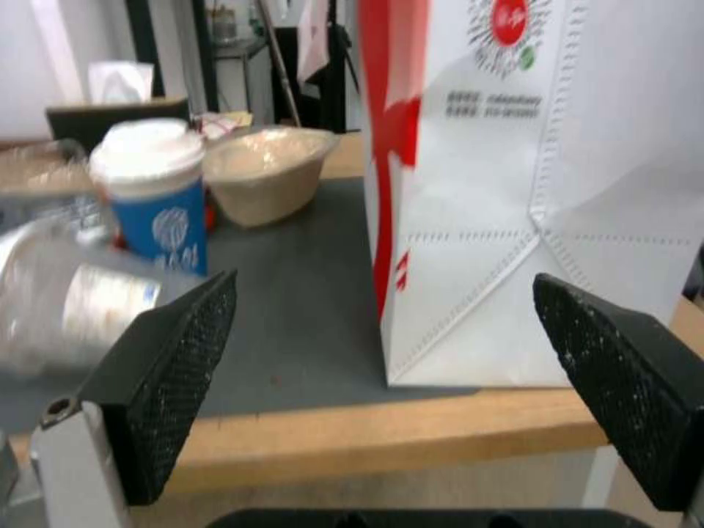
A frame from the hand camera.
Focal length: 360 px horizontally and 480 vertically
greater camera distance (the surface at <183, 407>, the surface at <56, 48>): the surface at <56, 48>
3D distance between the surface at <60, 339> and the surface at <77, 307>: 2.3 cm
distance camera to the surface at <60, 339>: 25.8 cm
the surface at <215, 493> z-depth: 24.1 cm
